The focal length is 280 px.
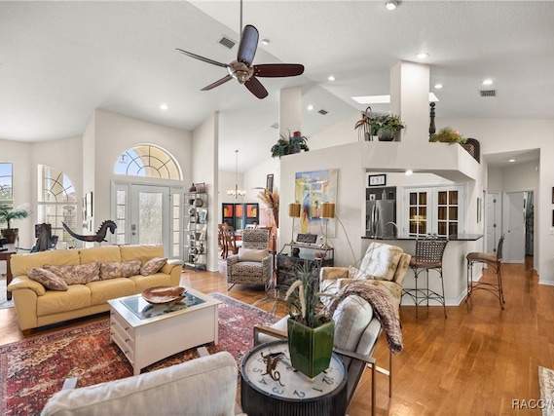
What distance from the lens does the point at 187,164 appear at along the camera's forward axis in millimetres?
7082

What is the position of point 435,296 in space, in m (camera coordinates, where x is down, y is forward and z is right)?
(1.32, 4.29, 2.37)

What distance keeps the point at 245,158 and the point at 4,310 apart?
696cm

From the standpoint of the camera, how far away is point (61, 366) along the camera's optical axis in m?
2.55

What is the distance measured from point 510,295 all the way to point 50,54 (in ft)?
26.3

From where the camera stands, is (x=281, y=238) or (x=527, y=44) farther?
(x=281, y=238)

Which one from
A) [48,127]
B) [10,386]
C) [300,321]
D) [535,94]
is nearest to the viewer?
[300,321]

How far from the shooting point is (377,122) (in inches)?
167

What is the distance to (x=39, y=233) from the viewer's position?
4.55 m

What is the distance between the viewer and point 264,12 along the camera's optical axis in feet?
11.0

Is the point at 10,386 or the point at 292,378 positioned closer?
the point at 292,378

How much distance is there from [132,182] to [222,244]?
116 inches

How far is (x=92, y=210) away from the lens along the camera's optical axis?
564 cm

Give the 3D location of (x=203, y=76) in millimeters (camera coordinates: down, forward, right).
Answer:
(-2314, 4983, -1306)

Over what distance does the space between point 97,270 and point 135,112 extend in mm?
3495

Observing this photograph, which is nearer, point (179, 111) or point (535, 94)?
point (535, 94)

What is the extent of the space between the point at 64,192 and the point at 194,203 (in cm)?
312

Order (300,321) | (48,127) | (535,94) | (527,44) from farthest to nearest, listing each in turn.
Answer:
(48,127) > (535,94) > (527,44) > (300,321)

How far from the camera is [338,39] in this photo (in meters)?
3.70

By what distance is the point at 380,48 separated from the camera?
3.84 metres

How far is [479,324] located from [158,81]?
610 centimetres

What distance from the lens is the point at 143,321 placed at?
2.51 meters

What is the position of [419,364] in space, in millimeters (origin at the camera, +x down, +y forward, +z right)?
(1473, 2694, 1334)
